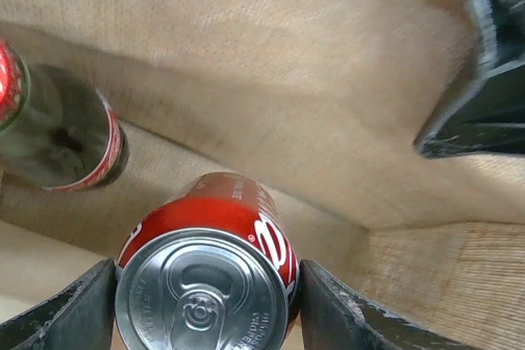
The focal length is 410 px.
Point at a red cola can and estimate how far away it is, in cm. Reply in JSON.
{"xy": [209, 264], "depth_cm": 11.8}
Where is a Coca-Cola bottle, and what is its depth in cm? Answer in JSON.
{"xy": [43, 121], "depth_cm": 13.2}
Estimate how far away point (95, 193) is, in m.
0.333
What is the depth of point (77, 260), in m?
0.308
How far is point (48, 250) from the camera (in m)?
0.303
